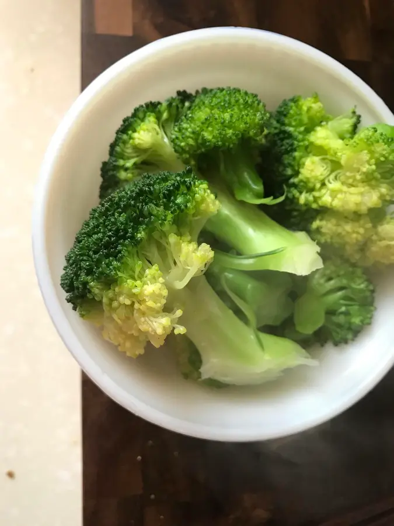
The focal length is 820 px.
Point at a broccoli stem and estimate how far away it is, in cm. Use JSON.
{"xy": [233, 341], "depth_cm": 28.8}
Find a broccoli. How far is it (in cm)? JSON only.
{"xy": [162, 276], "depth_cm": 26.2}
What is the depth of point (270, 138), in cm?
29.4
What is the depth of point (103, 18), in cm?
32.2
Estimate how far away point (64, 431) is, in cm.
31.1
